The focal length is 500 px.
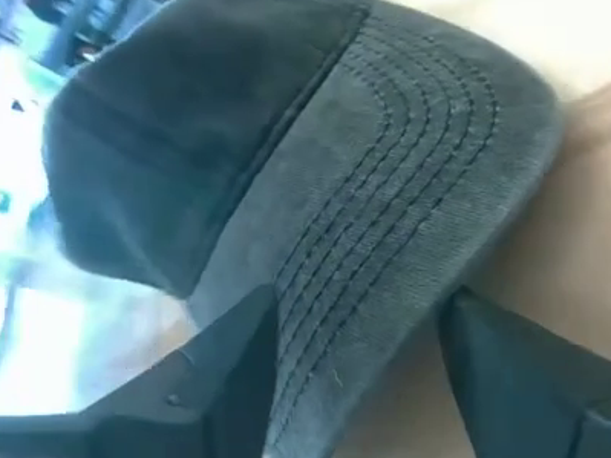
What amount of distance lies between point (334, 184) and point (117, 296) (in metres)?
0.27

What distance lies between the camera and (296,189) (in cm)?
14.6

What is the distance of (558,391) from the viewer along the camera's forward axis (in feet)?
0.21

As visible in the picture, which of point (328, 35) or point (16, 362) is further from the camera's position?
point (16, 362)

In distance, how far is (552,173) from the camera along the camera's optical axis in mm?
133

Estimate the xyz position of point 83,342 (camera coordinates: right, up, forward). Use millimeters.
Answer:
(-167, -86, 380)

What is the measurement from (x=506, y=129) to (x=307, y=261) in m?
0.06

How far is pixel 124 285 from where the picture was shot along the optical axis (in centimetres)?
34.8

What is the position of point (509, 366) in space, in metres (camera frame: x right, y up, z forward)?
(0.031, -0.021, 0.075)

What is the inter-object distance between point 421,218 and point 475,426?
0.05 metres

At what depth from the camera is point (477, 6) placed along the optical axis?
0.562 ft

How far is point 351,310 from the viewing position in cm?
12.2

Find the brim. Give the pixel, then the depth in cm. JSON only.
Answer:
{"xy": [368, 334], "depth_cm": 11.8}

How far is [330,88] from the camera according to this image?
0.16 metres

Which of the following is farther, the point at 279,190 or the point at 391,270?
the point at 279,190

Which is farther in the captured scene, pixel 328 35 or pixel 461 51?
pixel 328 35

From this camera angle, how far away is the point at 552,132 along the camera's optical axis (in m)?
0.11

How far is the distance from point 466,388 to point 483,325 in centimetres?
1.5
